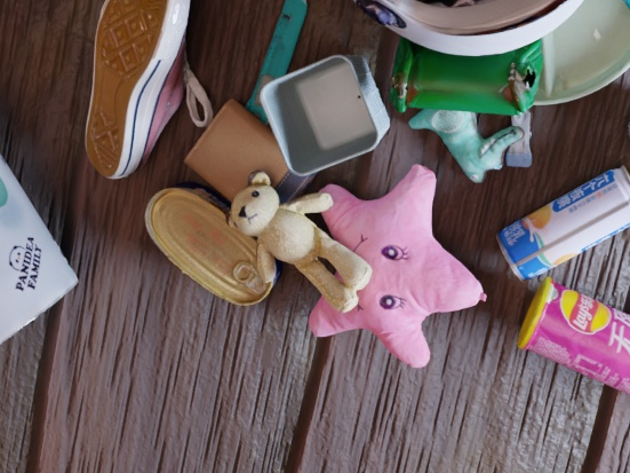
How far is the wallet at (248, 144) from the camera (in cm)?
103.4
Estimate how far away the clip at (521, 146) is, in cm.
98.8
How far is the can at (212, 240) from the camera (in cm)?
104.6
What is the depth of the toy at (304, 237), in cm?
97.5
